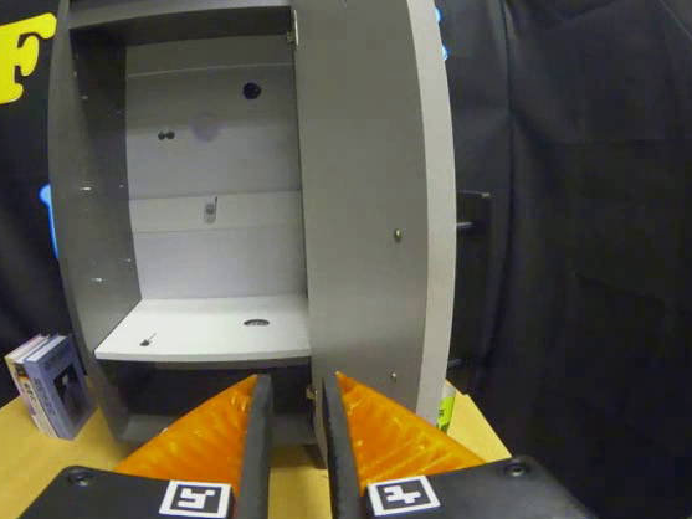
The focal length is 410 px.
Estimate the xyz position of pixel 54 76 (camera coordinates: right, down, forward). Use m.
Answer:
(-0.375, -0.261, 0.373)

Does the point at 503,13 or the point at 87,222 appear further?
the point at 503,13

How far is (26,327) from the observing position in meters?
0.810

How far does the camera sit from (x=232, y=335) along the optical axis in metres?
0.595

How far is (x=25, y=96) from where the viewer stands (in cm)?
69.2

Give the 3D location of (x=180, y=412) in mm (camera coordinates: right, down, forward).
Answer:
(-275, 319, 627)

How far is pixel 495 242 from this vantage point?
111.0cm

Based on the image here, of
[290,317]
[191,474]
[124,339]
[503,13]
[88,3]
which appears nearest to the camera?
[191,474]

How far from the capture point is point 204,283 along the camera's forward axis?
2.559 ft

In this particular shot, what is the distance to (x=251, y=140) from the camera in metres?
0.728

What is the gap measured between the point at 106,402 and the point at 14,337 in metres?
0.601

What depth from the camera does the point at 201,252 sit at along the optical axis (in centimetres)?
76.2

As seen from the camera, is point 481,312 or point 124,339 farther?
point 481,312

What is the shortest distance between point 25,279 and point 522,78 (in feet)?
4.788

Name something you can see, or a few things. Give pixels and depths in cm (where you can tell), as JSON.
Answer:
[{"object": "desk", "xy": [14, 474]}, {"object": "cabinet", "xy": [188, 152], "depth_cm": 70.6}]

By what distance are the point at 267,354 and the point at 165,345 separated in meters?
0.151

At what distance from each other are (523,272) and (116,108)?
1.093 m

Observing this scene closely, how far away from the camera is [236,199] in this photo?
0.751 metres
